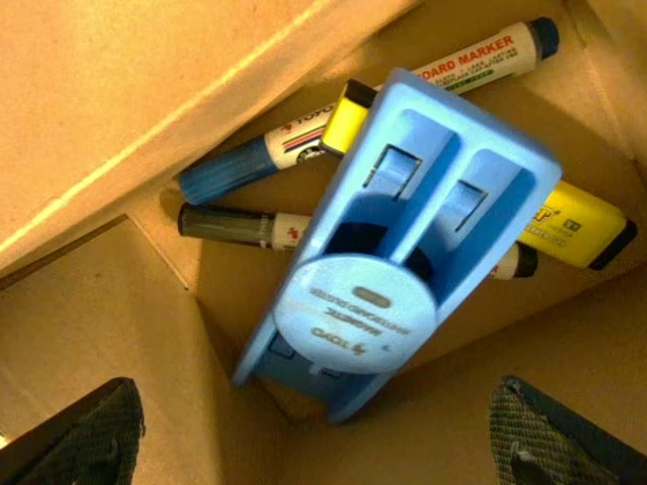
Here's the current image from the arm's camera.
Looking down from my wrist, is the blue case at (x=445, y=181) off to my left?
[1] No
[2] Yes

[1] No

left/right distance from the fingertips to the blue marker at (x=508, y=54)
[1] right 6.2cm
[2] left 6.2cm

[1] right 6.2cm

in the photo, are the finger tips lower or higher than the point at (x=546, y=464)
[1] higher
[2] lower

[1] higher

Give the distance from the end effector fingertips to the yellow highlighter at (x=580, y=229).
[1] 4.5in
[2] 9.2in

[1] 4.5in

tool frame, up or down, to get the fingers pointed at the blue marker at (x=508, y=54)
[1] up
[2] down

[1] up

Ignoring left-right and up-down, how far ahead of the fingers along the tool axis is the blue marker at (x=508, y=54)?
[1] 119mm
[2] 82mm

[2] 82mm

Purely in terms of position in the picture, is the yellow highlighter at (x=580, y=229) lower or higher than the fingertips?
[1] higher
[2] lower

[1] higher

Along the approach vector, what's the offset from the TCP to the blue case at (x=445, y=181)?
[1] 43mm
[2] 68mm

[1] 43mm

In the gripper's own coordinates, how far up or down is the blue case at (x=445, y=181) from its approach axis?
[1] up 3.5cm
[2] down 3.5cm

[1] up 3.5cm

